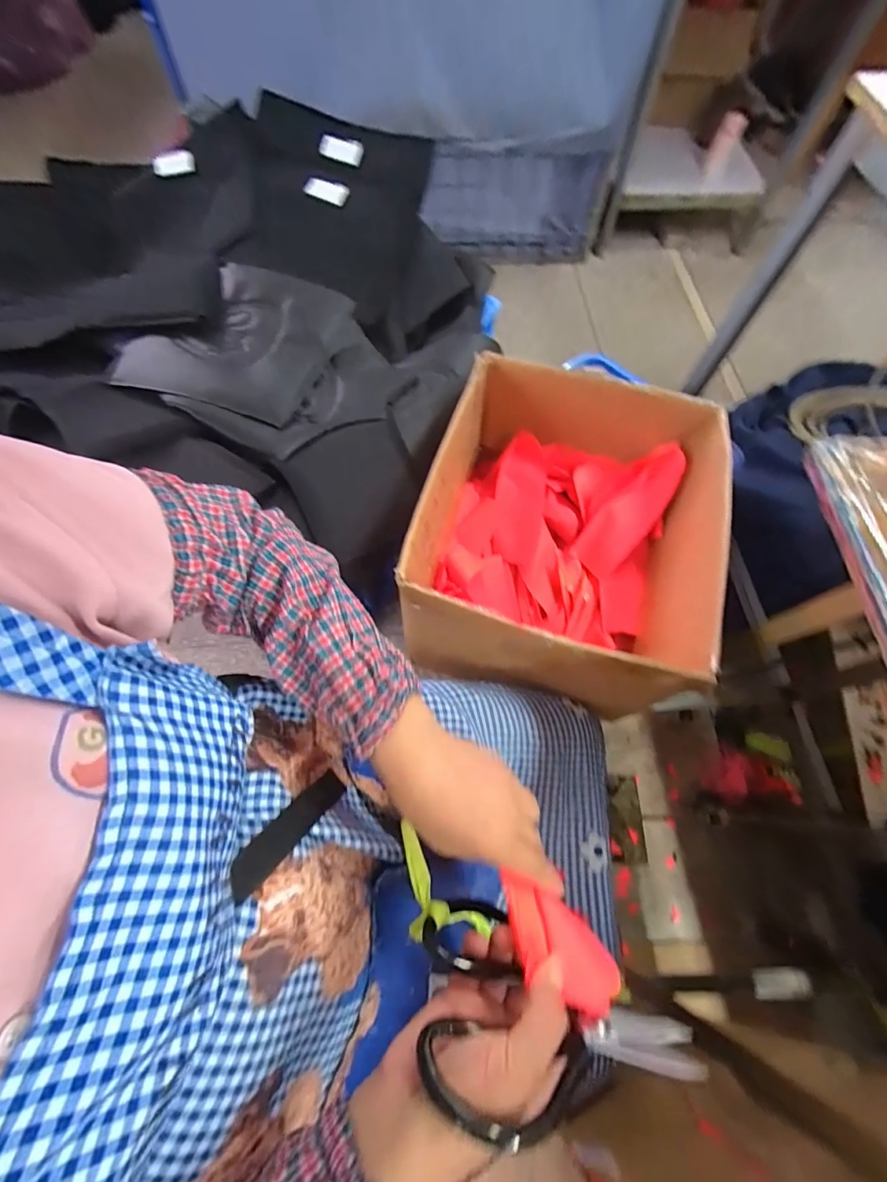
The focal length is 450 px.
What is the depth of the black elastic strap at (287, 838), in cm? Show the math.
Edges: (337, 776), (231, 893)
True size ≈ 11.5 cm
Size in pixels = √((337 − 231)² + (893 − 776)²) = 158 px
Distance = focal length × true size ÷ size in pixels = 450 × 11.5 ÷ 158 = 32.8 cm
